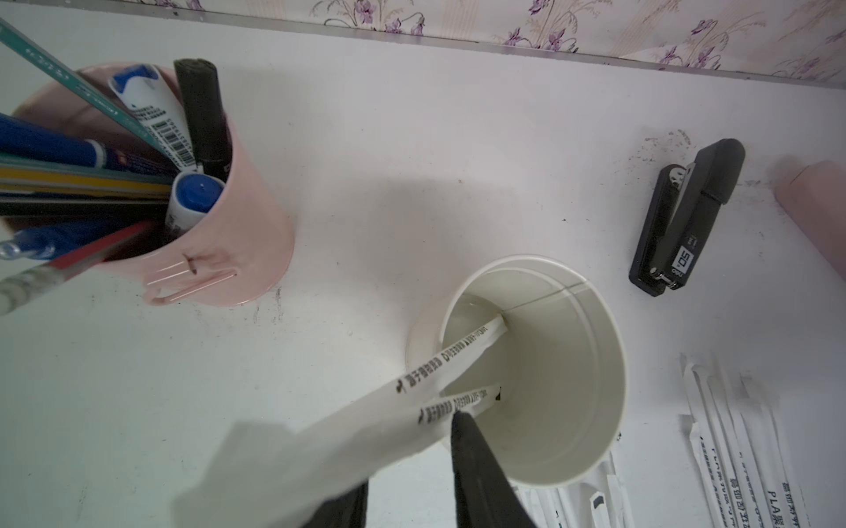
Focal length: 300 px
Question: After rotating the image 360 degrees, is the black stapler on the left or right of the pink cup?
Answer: Right

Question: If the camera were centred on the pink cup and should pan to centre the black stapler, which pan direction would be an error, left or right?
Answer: Left

